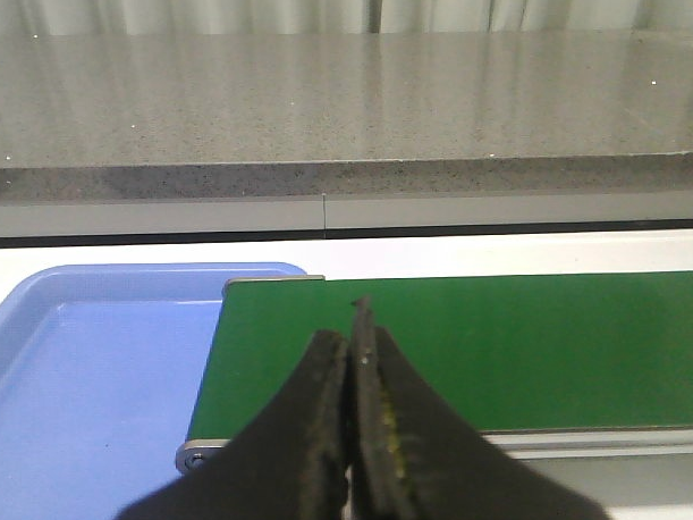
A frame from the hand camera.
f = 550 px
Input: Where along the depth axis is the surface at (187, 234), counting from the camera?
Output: Around 62 cm.
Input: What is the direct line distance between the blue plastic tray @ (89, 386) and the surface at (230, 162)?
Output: Around 25 cm.
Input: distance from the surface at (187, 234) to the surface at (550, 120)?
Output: Around 44 cm.
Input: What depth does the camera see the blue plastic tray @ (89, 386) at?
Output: Around 44 cm.
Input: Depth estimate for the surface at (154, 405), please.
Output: Around 42 cm.
